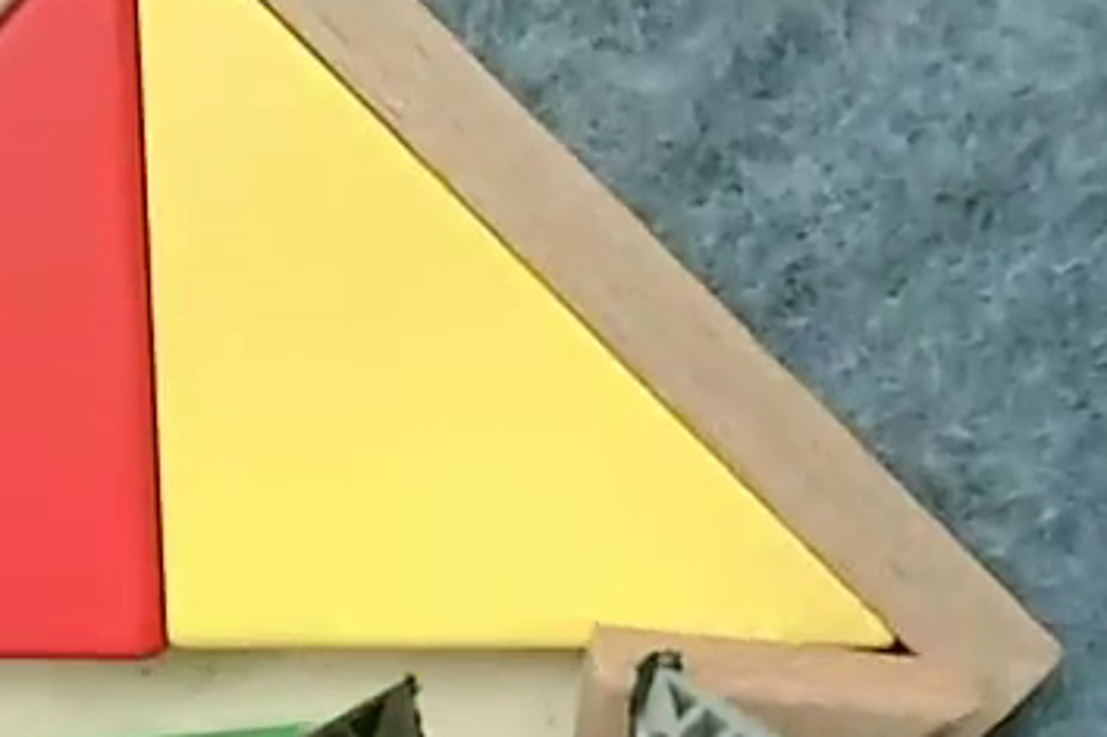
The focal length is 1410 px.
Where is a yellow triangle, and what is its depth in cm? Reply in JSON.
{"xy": [412, 459], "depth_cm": 12.8}
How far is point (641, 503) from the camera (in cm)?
12.8
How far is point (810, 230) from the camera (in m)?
0.133
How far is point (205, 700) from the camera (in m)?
0.141
